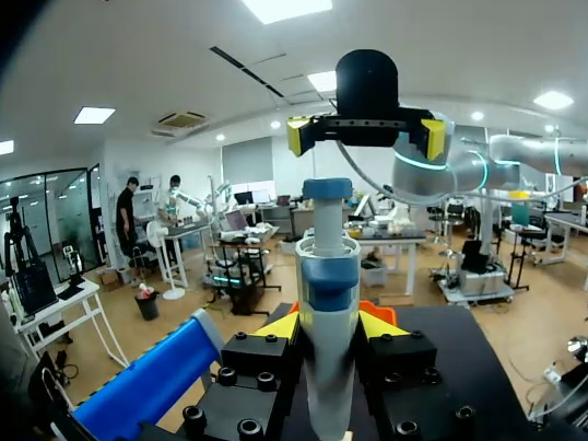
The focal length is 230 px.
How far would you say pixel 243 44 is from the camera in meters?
1.72

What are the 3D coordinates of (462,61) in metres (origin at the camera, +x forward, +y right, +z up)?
(1.673, 1.854, 1.899)

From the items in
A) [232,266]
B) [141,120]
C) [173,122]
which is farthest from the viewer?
[173,122]

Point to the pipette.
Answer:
(327, 282)

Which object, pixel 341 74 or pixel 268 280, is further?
pixel 268 280

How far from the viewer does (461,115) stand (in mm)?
3354

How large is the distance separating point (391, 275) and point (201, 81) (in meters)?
3.40

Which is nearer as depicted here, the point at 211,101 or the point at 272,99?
the point at 211,101

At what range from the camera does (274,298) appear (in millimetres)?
2457

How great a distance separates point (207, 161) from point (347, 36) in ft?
16.47

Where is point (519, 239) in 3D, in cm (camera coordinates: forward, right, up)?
(291.3, 436.0, -33.7)

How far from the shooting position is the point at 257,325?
1925 millimetres

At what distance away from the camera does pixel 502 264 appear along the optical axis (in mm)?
1662

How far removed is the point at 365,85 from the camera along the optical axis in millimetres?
206

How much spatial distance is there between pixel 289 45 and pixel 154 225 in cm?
254.1

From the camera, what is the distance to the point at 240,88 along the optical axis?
9.056 ft

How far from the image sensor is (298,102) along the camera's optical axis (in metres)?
3.59

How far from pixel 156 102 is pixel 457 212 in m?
4.92
